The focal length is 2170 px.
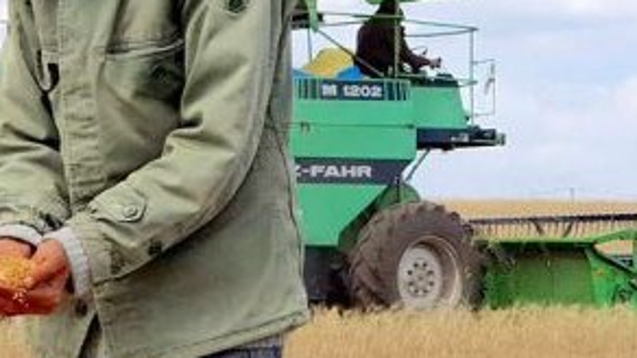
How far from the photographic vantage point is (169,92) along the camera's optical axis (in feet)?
10.8

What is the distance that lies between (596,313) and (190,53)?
13.1 meters

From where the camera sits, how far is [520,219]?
18.0 metres

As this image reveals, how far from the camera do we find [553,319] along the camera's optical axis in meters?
15.7

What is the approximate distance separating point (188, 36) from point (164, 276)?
1.19 ft

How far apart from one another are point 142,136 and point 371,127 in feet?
42.7

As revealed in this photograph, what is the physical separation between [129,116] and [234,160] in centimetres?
24

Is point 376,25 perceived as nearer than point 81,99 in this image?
No

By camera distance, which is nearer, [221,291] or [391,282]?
[221,291]

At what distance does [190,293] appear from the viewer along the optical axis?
326 centimetres

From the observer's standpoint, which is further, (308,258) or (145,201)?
(308,258)

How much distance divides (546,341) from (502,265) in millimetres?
1996

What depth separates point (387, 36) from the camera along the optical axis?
54.6 feet

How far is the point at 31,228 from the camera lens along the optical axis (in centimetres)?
322

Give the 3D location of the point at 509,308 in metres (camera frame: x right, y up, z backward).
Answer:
(1.44, -0.98, -16.50)

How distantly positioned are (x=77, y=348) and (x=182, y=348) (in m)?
0.21

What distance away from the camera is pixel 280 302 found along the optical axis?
3.30m

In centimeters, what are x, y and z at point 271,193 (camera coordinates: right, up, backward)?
(-7, -2, -332)

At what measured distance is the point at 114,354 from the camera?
10.8 feet

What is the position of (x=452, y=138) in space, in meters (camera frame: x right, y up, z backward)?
(1.03, 0.31, -16.77)

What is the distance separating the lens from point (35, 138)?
3476 millimetres
